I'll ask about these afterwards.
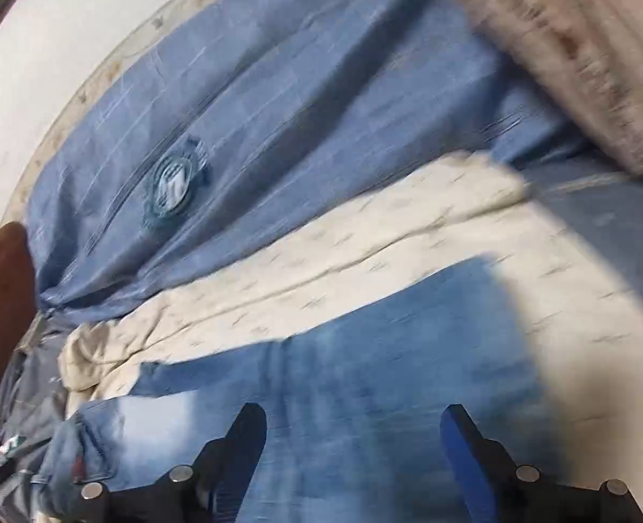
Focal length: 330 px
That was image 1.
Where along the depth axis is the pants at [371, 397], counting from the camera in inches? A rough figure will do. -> 8in
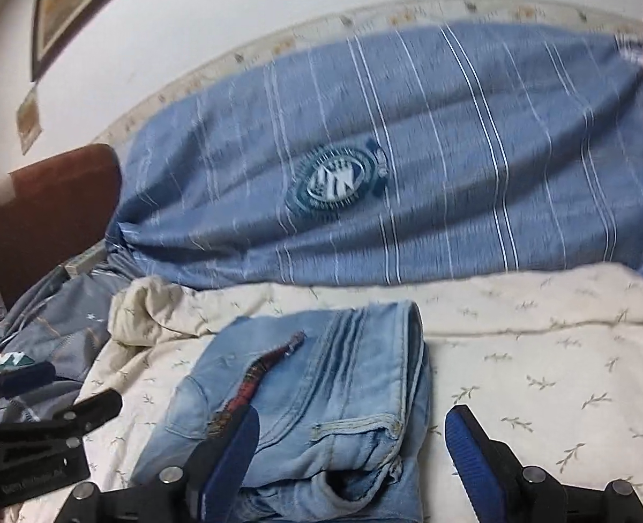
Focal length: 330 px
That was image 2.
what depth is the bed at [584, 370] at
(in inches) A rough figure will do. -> 8in
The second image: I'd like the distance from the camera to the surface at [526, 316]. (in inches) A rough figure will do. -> 11in
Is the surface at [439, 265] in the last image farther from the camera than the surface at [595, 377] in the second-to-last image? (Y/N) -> Y
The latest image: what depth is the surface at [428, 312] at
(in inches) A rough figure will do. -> 14in
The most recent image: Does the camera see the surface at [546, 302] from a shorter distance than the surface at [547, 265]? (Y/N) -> Y
